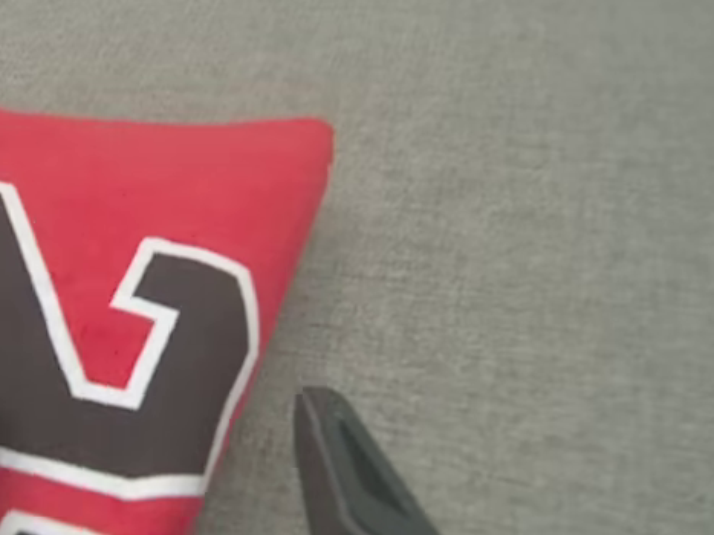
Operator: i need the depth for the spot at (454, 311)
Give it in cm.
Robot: 14.3cm.
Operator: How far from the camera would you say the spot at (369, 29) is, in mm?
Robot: 207mm.
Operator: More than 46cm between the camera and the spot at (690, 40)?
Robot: No.
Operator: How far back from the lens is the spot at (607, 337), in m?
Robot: 0.140m.
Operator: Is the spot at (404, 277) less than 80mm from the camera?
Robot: No.
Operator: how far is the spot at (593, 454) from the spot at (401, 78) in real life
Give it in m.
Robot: 0.101m.
